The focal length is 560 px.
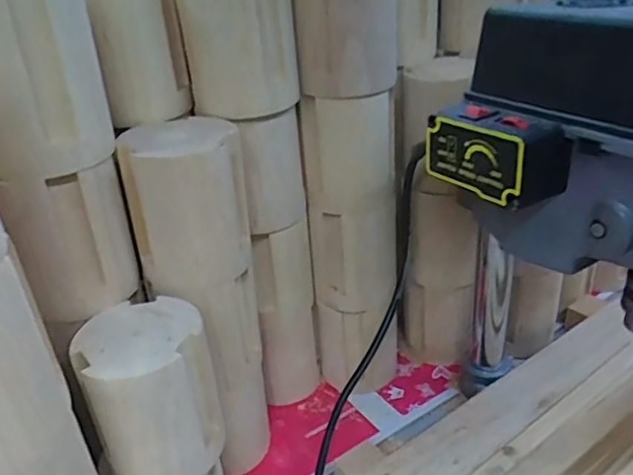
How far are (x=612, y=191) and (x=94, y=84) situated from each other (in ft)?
1.012

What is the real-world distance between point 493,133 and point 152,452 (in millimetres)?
281

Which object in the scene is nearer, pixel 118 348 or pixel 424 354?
pixel 118 348

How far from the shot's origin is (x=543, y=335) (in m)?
0.577

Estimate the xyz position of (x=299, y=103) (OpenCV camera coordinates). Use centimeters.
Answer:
(-1.3, -10.3, 42.9)

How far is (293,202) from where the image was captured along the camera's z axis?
17.77 inches

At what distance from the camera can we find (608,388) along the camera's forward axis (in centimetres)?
49.8

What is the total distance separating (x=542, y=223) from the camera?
369mm

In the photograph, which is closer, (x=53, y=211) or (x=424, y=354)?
(x=53, y=211)

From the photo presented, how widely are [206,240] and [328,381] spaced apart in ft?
0.822

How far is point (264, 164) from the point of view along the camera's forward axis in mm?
415

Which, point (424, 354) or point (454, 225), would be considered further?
point (424, 354)

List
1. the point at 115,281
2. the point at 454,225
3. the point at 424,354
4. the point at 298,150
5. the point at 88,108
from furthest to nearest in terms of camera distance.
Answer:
the point at 424,354 > the point at 454,225 > the point at 298,150 > the point at 115,281 > the point at 88,108

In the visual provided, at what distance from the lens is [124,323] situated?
0.354 m

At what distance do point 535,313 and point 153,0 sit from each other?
44.5cm

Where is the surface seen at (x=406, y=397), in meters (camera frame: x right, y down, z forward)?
(0.086, 0.155, 0.540)

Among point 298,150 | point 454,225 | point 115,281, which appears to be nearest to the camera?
point 115,281

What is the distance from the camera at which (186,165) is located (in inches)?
13.46

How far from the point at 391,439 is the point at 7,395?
13.57 inches

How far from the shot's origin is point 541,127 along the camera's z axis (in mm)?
327

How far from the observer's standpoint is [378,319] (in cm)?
50.1

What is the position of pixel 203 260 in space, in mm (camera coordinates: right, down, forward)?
(-76, 15, 374)

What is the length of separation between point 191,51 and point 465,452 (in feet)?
1.211
